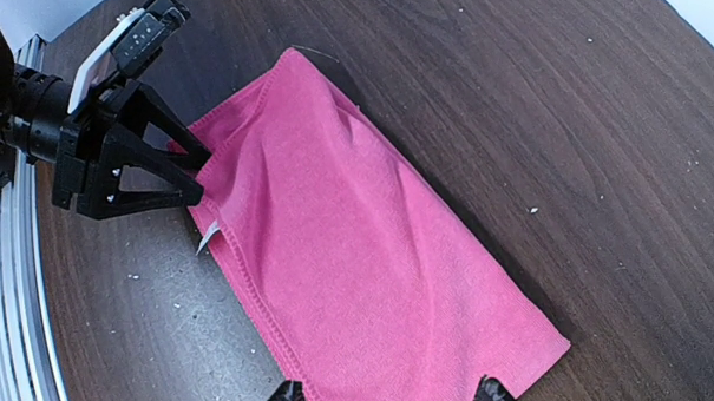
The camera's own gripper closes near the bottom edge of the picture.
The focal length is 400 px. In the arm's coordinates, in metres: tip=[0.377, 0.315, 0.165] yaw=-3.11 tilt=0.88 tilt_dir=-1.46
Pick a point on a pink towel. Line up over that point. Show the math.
Pink towel: pixel (375, 300)
Where the gripper would land: (412, 383)
Offset right in the picture ≈ -0.021 m
Offset up in the picture ≈ 0.051 m
Picture right, in the arm's axes = (cos(yaw), sin(yaw)) = (cos(-3.11), sin(-3.11)) = (-1.000, -0.032)
Picture up, in the arm's axes = (-sin(yaw), cos(yaw)) = (0.032, -1.000)
Move = offset right × picture right + offset up × picture up = -0.021 × (-1.000, -0.032) + 0.051 × (0.032, -1.000) = (0.023, -0.050) m
Goal = tip + move = (0.377, 0.315) + (0.023, -0.050) = (0.400, 0.265) m
Distance to move = √(0.023² + (-0.050)²) = 0.055 m
Already lined up (within 0.02 m)? 0.055 ≥ 0.02, so no
